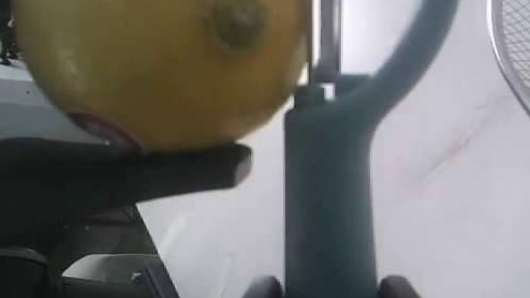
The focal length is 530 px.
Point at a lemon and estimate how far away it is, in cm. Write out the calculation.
Position in the image: (167, 43)
Endpoints: (19, 46), (305, 46)
Span in pixels = 305 - 19 = 286 px
True span: about 5.1 cm
Depth = focal length * true span / span in pixels = 530 * 5.1 / 286 = 9.5 cm
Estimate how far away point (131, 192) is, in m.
0.114
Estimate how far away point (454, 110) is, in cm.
33.5
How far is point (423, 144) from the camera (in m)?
0.344
